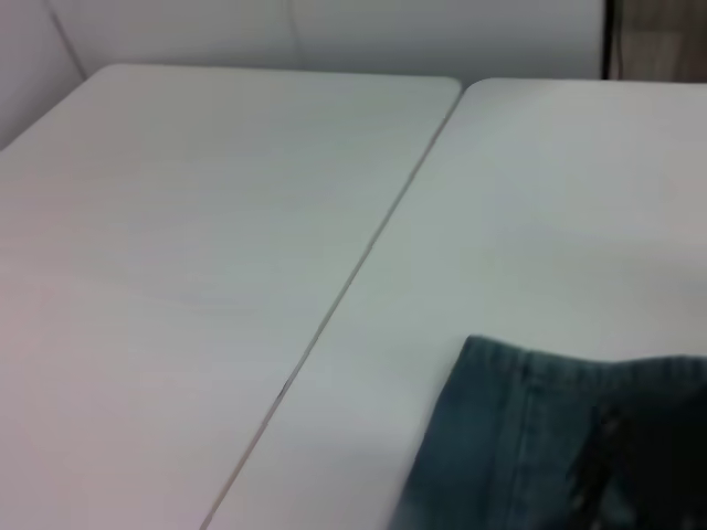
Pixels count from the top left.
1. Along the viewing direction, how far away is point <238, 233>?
695 mm.
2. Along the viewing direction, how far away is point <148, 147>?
865 mm.
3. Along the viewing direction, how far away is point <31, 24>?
965 mm.
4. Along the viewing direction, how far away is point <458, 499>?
436 mm.
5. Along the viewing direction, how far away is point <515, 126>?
714 mm.
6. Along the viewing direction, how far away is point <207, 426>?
531 mm.
